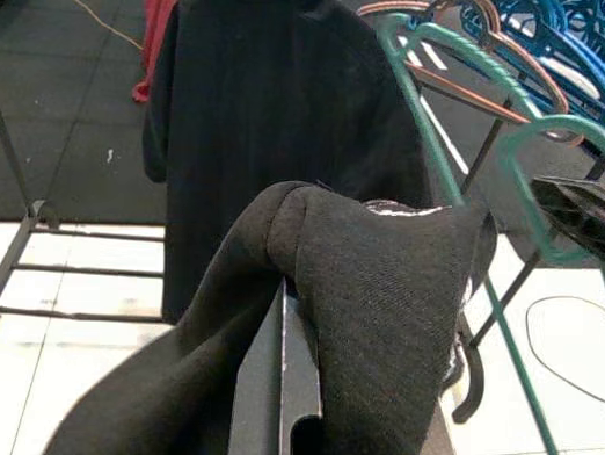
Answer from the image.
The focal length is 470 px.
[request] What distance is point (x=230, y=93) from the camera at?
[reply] Approximately 581 mm
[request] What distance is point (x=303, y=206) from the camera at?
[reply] Approximately 100 mm
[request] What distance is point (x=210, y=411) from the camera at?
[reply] Approximately 104 mm
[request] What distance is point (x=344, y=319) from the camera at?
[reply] Approximately 70 mm
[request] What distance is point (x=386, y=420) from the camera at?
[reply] Approximately 62 mm
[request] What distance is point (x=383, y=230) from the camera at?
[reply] Approximately 85 mm
